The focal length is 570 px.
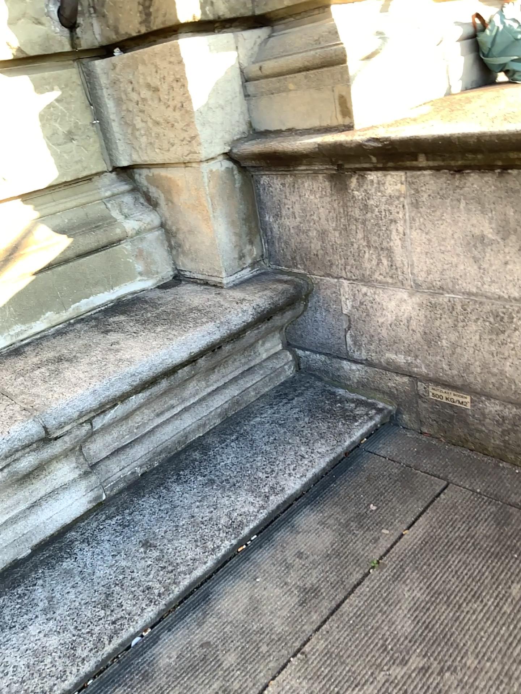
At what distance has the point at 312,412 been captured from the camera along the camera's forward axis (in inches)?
104

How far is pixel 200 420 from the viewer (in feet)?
8.41

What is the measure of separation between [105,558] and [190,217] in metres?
1.48

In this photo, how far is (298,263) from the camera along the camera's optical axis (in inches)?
106

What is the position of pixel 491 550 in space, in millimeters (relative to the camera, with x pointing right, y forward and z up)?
(768, 1902, -699)

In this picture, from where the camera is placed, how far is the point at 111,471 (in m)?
2.28

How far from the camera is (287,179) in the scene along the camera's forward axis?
97.6 inches

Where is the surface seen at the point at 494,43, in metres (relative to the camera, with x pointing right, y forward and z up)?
(1.05, 2.58, 1.33)

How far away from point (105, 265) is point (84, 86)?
31.0 inches

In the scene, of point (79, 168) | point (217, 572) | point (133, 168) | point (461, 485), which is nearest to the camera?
point (217, 572)

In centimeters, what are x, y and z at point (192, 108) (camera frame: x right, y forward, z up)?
(-27, 232, 93)

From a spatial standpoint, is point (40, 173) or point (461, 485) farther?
point (40, 173)

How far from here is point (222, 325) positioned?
92.7 inches

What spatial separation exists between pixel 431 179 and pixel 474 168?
17 centimetres

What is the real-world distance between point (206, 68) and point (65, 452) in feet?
5.19

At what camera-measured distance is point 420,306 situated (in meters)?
2.28

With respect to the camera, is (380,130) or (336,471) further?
(336,471)

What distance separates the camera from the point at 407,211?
2.13 metres

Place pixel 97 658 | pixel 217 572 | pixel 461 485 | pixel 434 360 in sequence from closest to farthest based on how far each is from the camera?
1. pixel 97 658
2. pixel 217 572
3. pixel 461 485
4. pixel 434 360

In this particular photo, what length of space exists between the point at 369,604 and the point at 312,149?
5.47 feet

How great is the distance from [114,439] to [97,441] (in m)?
0.07

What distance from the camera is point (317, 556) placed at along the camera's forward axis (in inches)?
78.8

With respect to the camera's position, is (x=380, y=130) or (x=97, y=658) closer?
(x=97, y=658)
